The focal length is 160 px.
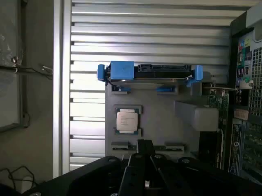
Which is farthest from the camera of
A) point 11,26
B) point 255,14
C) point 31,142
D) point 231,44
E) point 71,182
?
point 31,142

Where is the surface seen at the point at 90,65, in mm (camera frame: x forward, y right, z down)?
(338, -85, -72)

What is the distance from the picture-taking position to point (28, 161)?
1197 millimetres

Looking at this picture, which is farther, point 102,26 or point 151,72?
point 102,26

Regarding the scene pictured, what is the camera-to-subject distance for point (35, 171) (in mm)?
1200

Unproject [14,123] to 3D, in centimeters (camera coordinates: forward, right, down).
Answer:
(107.8, -78.6, 16.0)

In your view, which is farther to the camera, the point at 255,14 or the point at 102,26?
the point at 102,26

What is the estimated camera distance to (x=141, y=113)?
12.71 inches

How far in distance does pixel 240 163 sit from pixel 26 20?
4.695 ft

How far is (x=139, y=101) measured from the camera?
331 millimetres

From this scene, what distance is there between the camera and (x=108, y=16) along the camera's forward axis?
332 mm

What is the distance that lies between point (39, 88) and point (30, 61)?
0.199 metres

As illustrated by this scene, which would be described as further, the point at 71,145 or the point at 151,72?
the point at 71,145

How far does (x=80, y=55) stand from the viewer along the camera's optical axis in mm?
338

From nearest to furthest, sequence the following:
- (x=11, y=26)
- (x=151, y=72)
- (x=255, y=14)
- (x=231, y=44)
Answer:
(x=151, y=72) < (x=255, y=14) < (x=231, y=44) < (x=11, y=26)

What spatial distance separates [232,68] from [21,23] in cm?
135.6

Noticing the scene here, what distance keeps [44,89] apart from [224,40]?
1.163 m

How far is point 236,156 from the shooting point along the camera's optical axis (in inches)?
12.64

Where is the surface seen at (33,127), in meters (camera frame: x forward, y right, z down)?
(1.177, -0.714, 0.208)

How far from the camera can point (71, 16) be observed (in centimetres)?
33.5

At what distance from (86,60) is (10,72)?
346 millimetres

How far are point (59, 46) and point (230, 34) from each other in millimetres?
345

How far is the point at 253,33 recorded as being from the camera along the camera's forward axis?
273 mm
